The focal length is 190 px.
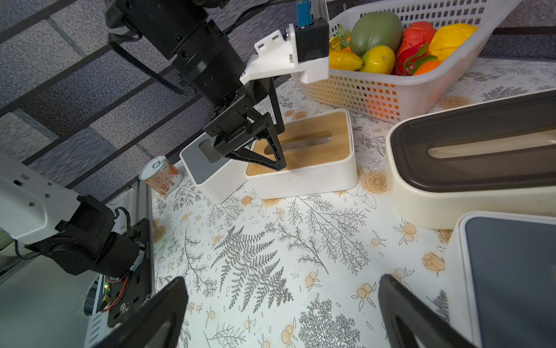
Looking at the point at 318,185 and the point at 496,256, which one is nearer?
the point at 496,256

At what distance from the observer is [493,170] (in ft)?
0.582

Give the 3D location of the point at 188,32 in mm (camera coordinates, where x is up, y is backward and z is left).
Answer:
(120, -175, 84)

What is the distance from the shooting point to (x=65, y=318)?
14.86 inches

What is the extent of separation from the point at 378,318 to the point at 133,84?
0.679 m

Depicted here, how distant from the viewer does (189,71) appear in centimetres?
19.6

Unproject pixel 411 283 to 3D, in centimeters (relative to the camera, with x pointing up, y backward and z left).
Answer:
(-10.6, -20.4, -13.7)

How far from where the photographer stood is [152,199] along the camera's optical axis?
0.514 meters

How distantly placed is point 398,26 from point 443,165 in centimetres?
30.5

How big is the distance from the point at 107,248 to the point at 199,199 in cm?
16.9

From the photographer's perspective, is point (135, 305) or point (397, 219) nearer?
point (397, 219)

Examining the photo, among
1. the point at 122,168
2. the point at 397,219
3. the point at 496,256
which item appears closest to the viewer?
the point at 496,256

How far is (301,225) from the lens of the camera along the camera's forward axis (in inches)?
11.79

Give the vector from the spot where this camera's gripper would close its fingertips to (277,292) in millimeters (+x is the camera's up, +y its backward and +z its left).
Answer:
(-90, -156, 5)

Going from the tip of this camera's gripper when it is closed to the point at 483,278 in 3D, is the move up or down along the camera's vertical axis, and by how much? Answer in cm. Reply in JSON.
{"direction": "down", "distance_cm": 2.0}

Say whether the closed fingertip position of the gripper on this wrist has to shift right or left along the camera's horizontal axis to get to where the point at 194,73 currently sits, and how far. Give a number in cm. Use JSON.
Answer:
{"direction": "left", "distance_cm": 8.8}

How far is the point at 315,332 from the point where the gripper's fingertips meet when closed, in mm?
162

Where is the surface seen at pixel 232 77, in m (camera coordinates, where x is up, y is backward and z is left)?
(0.096, -0.203, 0.050)

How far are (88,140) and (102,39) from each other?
0.777ft

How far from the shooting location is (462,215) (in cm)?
19.3

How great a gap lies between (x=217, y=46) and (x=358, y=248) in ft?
0.866

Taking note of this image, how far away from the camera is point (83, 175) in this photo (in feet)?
1.760

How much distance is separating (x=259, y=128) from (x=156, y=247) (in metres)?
0.349

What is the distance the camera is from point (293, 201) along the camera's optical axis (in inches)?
13.09

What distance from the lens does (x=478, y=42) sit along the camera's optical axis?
9.43 inches

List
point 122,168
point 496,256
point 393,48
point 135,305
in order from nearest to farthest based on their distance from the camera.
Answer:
1. point 496,256
2. point 135,305
3. point 393,48
4. point 122,168

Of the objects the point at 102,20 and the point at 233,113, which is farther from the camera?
the point at 102,20
